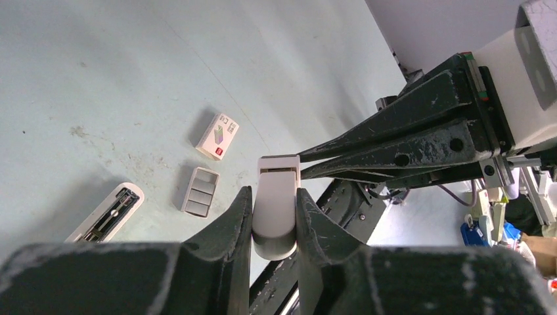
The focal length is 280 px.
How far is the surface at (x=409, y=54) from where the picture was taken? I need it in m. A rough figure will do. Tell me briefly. Roughly 0.71 m.
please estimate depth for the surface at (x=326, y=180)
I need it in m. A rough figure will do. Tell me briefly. It's roughly 0.47 m from the lens.
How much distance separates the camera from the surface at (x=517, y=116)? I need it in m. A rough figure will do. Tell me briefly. About 0.14 m from the camera.
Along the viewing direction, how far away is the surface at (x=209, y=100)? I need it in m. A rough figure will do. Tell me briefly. Roughly 0.37 m.
